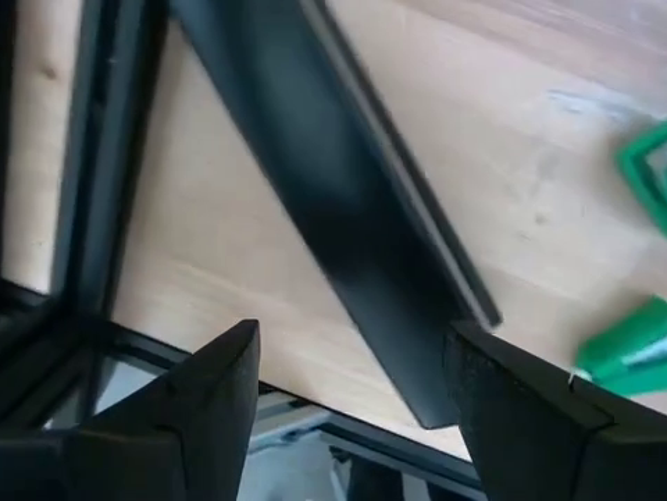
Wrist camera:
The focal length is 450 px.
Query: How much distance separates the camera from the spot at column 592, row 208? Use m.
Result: Around 0.162 metres
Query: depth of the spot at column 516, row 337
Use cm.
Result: Around 18.4 centimetres
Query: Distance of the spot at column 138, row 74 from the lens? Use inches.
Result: Around 6.0 inches
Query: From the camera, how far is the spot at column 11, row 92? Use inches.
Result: Around 6.4 inches
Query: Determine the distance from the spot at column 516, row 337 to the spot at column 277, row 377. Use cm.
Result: Around 10.6 centimetres
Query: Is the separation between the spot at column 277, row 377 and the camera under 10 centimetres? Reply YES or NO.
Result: NO
